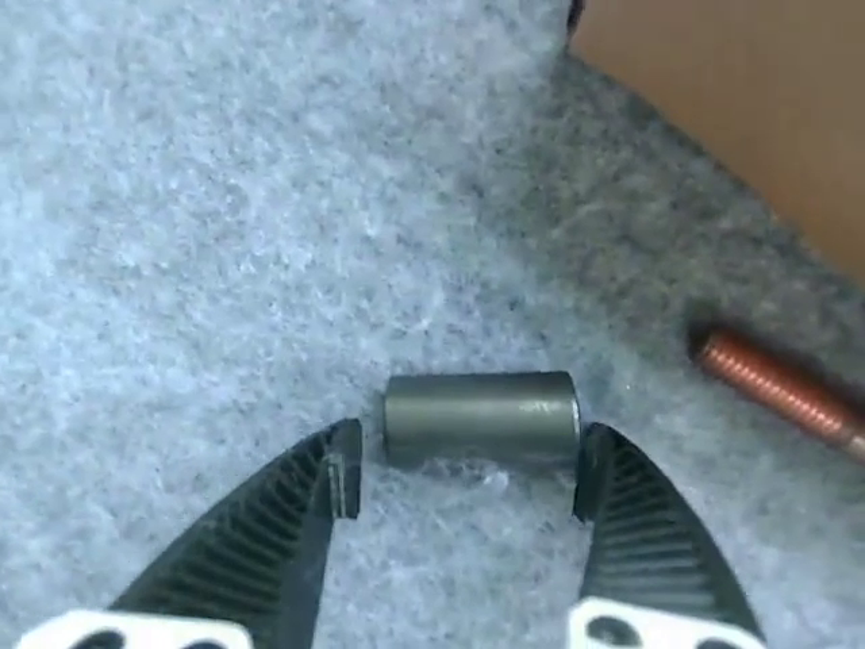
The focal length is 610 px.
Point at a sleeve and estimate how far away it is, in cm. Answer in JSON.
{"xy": [480, 421], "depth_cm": 11.1}
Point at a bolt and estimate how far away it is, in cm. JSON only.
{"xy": [777, 392], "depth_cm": 10.7}
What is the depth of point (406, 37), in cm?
11.8
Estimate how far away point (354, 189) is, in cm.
12.0
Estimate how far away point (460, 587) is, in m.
0.122
